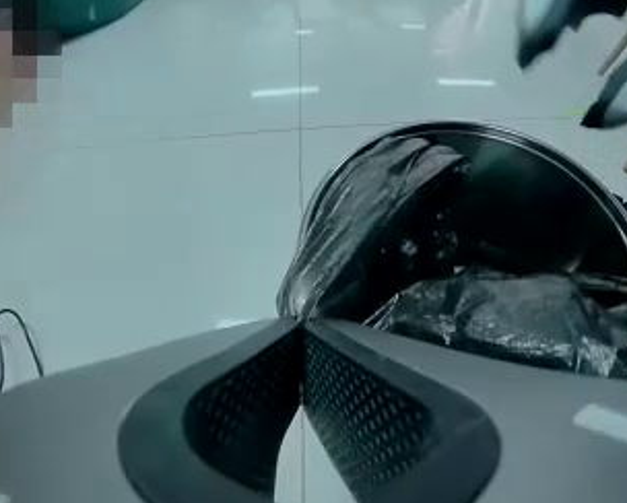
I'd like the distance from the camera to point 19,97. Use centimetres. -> 89.2
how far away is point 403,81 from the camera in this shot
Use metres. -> 0.763
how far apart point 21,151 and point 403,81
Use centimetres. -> 119.5
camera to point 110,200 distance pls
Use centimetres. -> 60.4
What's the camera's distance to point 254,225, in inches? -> 22.1
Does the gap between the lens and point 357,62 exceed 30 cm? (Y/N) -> Y
